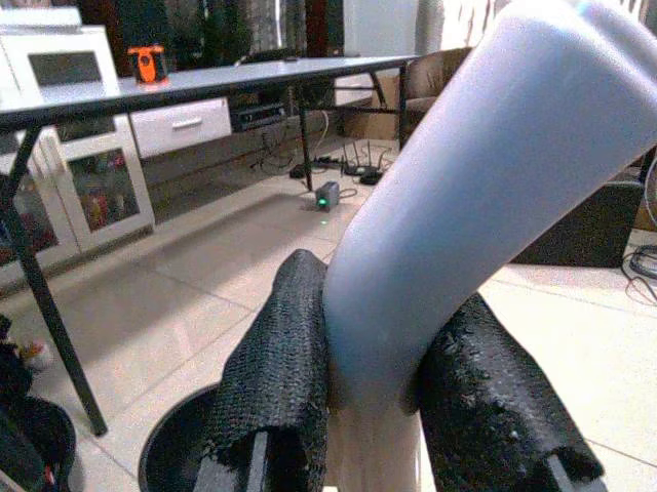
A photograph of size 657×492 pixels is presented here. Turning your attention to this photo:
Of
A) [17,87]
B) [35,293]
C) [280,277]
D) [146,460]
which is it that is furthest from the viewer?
[17,87]

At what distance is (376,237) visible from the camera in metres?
0.063

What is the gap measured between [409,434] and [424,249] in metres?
0.039

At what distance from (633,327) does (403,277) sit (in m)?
1.195

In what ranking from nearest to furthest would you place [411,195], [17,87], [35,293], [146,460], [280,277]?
[411,195] → [280,277] → [146,460] → [35,293] → [17,87]

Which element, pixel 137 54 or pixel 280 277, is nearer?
pixel 280 277

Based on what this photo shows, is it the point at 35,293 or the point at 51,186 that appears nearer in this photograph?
the point at 35,293

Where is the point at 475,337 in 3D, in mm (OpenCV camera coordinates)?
(22, 14, 63)

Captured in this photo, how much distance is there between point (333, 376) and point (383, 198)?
0.033 metres

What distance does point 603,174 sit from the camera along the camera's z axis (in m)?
0.062

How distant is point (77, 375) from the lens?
0.779 meters

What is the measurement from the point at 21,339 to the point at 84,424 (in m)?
0.426

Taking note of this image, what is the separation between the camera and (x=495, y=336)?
0.064 m

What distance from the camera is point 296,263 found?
0.271 feet

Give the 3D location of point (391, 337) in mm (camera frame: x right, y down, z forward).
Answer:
(10, 15, 68)

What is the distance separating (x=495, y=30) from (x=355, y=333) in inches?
2.03

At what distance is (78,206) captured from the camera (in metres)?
1.435

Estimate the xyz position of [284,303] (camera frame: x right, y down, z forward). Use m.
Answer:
(-0.007, 0.010, 0.067)

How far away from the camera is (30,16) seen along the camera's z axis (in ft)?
3.994

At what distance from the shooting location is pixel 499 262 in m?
0.061

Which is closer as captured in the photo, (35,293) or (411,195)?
(411,195)

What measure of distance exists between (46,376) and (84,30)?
107.7 centimetres

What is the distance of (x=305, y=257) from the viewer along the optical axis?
0.280ft
